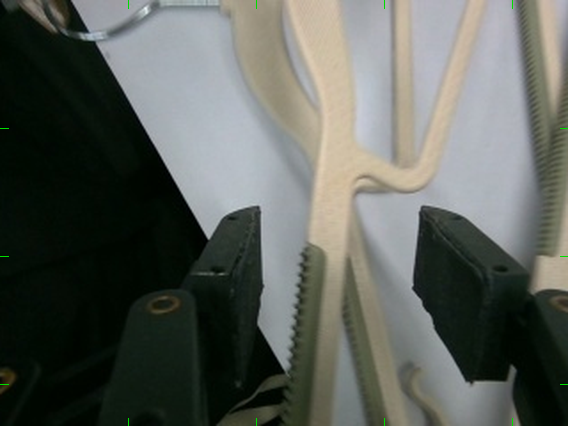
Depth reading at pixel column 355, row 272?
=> Roughly 11.5 cm.
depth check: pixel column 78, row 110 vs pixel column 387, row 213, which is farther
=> Pixel column 78, row 110.
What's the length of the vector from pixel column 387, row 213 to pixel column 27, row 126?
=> Roughly 21.4 cm.
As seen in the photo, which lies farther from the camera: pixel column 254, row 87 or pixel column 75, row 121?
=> Pixel column 75, row 121.
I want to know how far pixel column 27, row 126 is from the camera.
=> Roughly 23.0 cm.
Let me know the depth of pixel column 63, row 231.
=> Roughly 20.1 cm.
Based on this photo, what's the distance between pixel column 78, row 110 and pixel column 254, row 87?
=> Roughly 14.2 cm.
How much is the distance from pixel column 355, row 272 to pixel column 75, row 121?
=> Roughly 20.0 cm.
